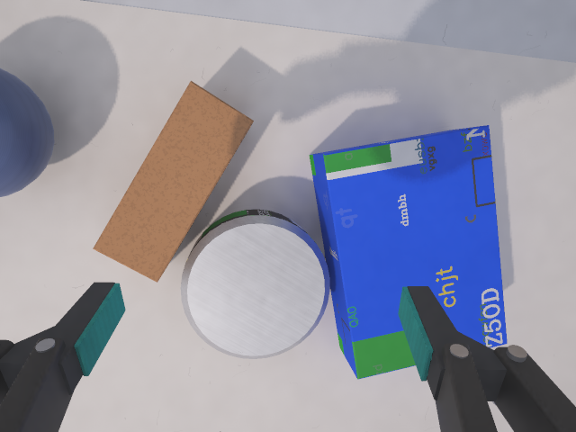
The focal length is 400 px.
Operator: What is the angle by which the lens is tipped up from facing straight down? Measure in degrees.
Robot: 11°.
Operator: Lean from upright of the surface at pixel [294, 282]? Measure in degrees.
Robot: 90°.
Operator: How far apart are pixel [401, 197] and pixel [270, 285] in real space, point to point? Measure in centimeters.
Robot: 8.8 cm.
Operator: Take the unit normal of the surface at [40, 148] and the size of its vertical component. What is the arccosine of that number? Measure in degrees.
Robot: 81°.
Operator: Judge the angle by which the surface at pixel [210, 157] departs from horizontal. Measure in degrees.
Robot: 0°.
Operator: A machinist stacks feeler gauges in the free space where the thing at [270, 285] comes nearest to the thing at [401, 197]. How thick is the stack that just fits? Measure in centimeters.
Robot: 0.5 cm.
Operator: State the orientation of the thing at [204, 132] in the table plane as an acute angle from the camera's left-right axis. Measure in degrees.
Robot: 58°.
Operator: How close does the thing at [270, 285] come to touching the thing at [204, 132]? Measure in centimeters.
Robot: 0.7 cm.
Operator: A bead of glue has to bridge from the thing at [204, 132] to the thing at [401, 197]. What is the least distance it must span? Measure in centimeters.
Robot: 4.0 cm.
